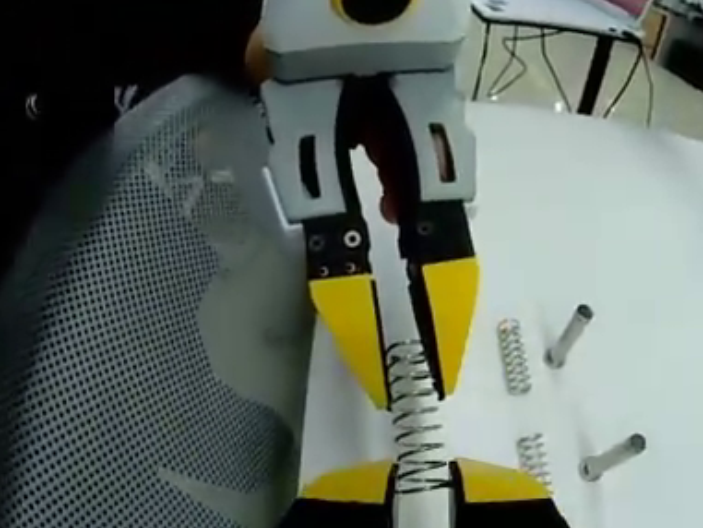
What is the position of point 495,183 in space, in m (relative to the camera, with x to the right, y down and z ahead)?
(0.147, -0.086, 0.380)

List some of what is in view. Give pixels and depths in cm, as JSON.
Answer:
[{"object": "pins", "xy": [569, 336], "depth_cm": 21.3}]

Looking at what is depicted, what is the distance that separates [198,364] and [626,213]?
419 millimetres

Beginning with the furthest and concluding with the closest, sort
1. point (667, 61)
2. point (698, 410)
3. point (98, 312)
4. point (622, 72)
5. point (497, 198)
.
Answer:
point (667, 61) → point (622, 72) → point (497, 198) → point (698, 410) → point (98, 312)

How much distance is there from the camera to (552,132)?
1.498 feet

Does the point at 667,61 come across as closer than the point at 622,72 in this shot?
No

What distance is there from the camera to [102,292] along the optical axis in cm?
16.8

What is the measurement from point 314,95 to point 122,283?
0.135m

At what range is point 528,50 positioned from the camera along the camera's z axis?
2.799 metres

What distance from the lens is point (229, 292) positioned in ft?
0.823

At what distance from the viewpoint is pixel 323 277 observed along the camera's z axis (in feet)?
0.431

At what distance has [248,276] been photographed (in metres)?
0.271

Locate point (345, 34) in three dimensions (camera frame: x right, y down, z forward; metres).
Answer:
(-0.005, -0.079, 0.119)

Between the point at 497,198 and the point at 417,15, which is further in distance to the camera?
the point at 497,198

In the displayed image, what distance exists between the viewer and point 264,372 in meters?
0.260

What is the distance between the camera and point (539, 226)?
1.095ft

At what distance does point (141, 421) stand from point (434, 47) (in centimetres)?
21.5
